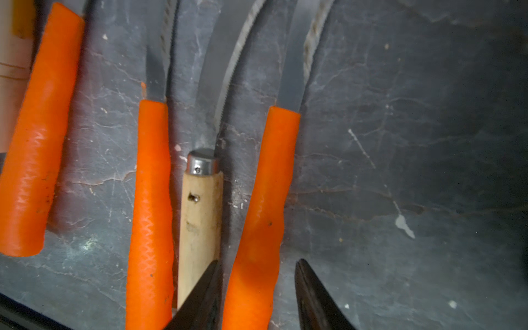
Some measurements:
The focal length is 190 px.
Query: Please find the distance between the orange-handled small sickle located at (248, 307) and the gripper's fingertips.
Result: My estimate: 0.028 m.
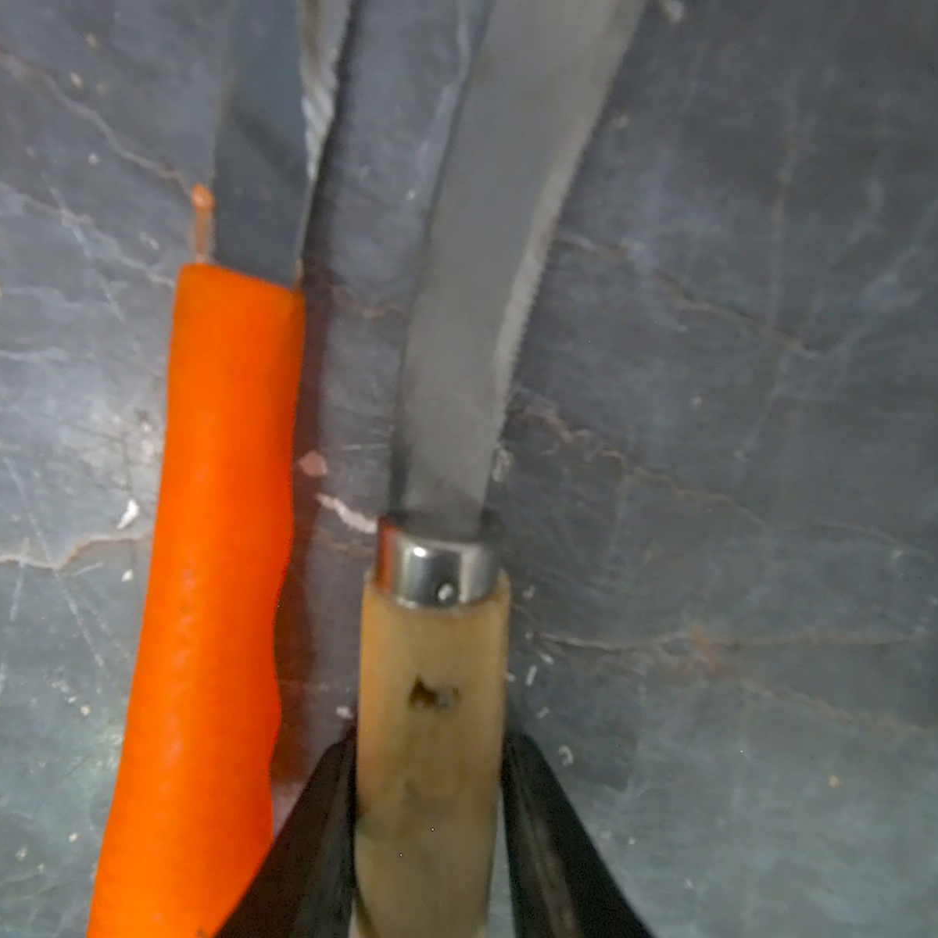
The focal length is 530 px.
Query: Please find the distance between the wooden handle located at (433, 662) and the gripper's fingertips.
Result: My estimate: 0.040 m.
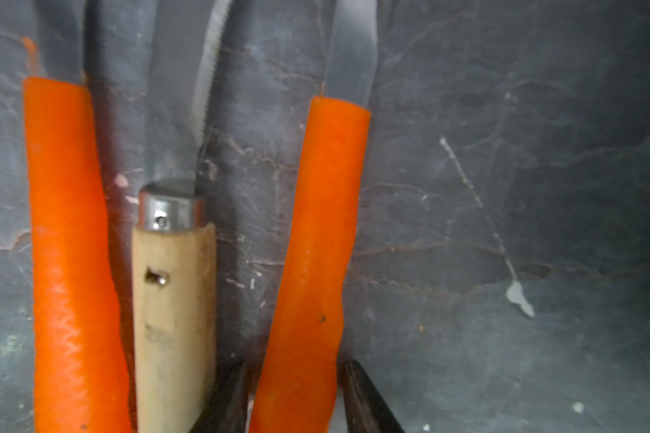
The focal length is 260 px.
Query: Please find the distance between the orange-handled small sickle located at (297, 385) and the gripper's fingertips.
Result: My estimate: 0.018 m.
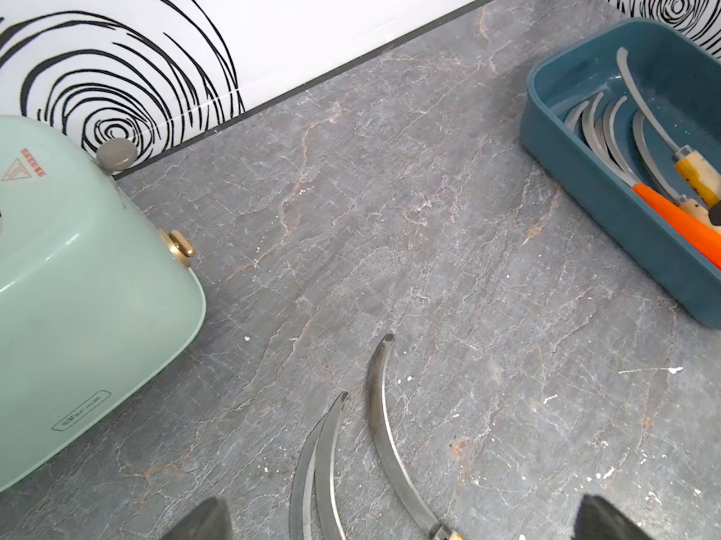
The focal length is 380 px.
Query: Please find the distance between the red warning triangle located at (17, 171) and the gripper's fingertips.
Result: My estimate: 0.279 m.
